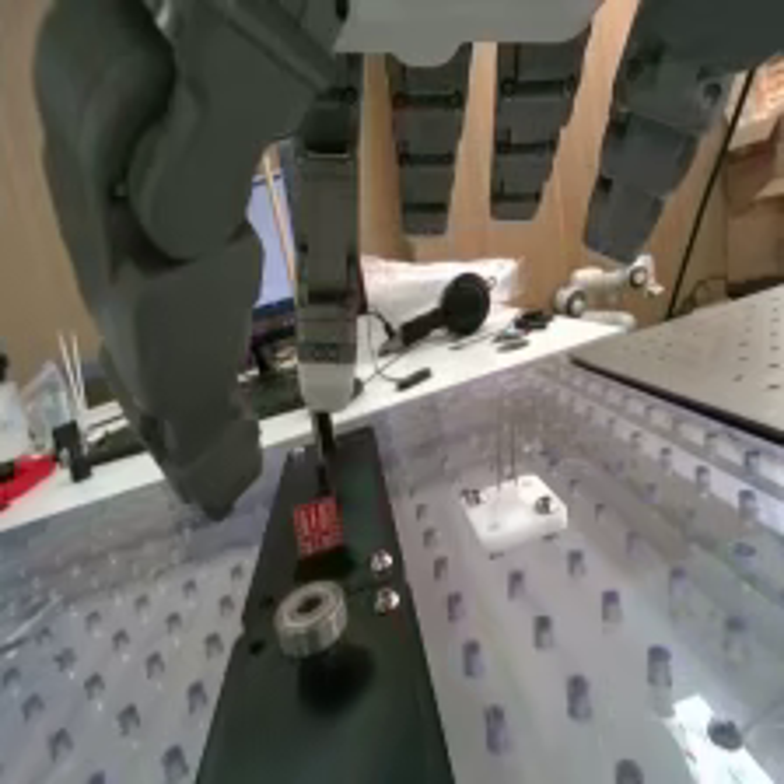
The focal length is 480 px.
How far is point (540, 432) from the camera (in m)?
0.300
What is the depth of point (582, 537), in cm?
19.6
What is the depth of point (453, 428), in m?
0.347
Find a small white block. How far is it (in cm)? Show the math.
Position in the image: (512, 516)
Endpoints: (473, 527), (559, 498)
Size in pixels = √((559 − 473)² + (527 − 498)²) = 91 px
Real size ≈ 3.9 cm
Depth = focal length × real size ÷ size in pixels = 480 × 3.9 ÷ 91 = 20.6 cm
